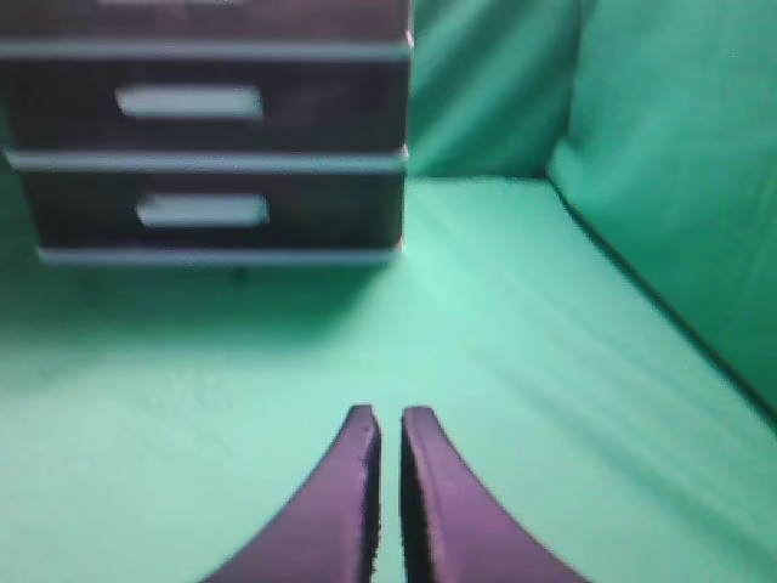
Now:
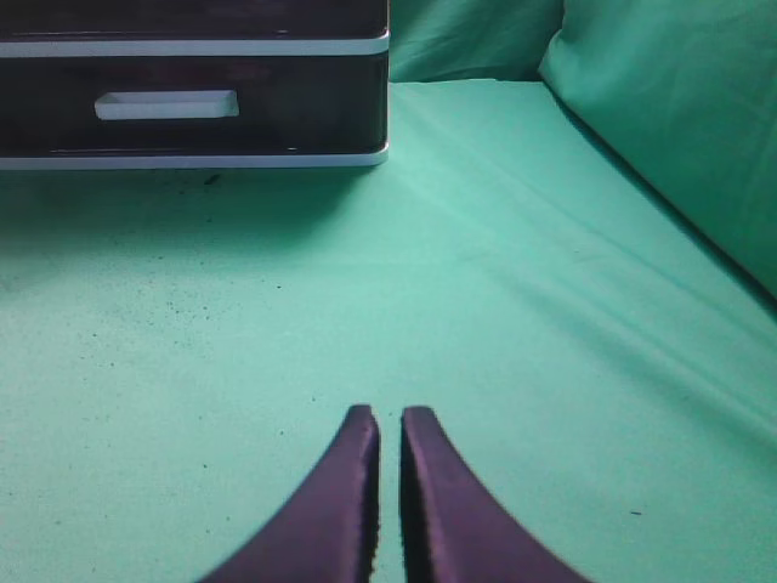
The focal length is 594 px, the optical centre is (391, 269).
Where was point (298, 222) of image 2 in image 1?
[316, 318]
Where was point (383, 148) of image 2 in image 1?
[398, 245]
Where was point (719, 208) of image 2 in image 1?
[713, 315]
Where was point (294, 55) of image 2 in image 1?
[319, 166]
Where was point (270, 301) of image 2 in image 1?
[288, 396]
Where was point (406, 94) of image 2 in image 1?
[421, 193]
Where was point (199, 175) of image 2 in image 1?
[228, 269]
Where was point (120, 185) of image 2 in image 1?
[155, 278]
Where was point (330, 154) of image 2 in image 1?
[349, 252]
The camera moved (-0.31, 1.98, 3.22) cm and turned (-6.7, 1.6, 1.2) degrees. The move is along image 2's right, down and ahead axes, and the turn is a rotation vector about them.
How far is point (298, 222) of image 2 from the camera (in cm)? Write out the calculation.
In image 1: (316, 318)
Lens distortion: small
Corrected for the turn = (316, 318) rotated by (6.7, -1.6, -1.2) degrees = (300, 250)
Shift in y = 250 - 222 = 28 px
Pixels from centre = 250 - 269 = -19 px
Depth = (focal length * move down - pixels from centre * move ahead) / shift = (594 * 1.98 - (-19) * 3.22) / 28 = (1176.12 - (-61.18)) / 28 = 1237.3 / 28 = 44.2 cm
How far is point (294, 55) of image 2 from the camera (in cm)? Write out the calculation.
In image 1: (319, 166)
Lens distortion: small
Corrected for the turn = (319, 166) rotated by (6.7, -1.6, -1.2) degrees = (297, 94)
Shift in y = 94 - 55 = 39 px
Pixels from centre = 94 - 269 = -175 px
Depth = (focal length * move down - pixels from centre * move ahead) / shift = (594 * 1.98 - (-175) * 3.22) / 39 = (1176.12 - (-563.5)) / 39 = 1739.62 / 39 = 44.6 cm
